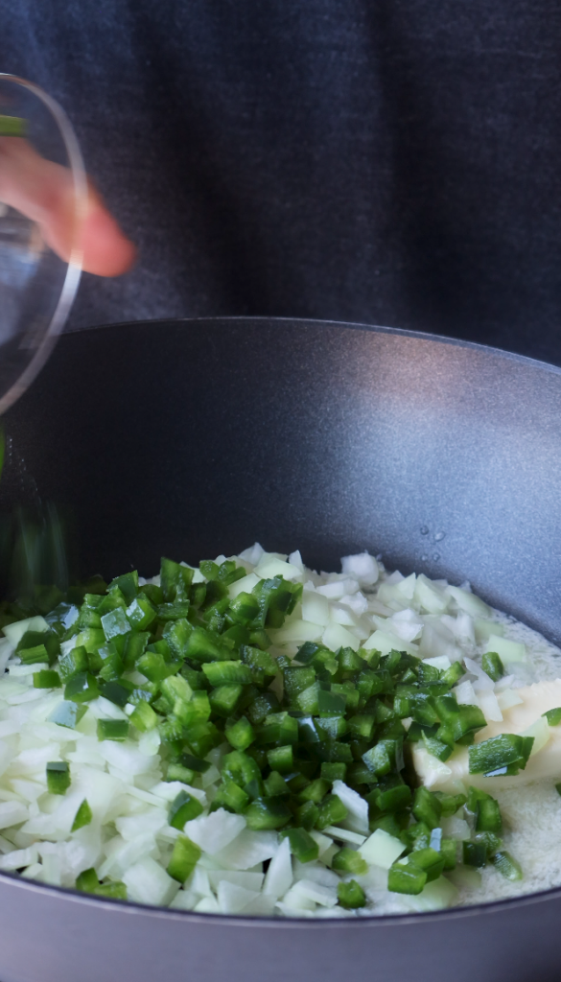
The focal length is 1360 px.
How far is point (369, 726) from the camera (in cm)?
41.3
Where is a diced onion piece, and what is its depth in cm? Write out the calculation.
Position in the image: (279, 872)
Edge pixels: (275, 899), (287, 839)
Span in pixels = √((287 - 275)² + (899 - 839)²) = 61 px
True span ≈ 1.7 cm
Distance from the camera = focal length × true span / span in pixels = 1360 × 1.7 / 61 = 37.9 cm
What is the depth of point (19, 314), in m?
0.41
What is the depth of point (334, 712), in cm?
40.7
